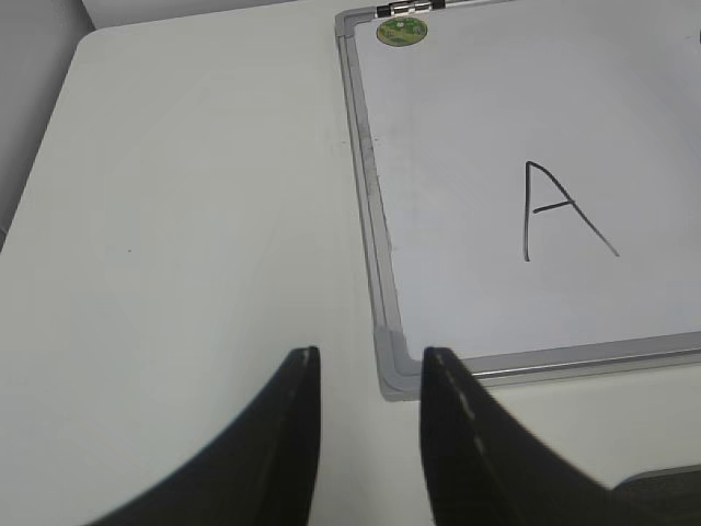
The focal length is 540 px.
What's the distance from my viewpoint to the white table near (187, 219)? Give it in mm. 447mm
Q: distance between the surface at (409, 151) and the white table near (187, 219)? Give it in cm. 19.6cm
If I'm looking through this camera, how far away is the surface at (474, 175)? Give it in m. 0.444m
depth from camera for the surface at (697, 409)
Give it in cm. 32.1cm
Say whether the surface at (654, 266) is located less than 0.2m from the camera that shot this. no
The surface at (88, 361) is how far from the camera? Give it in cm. 37.5cm
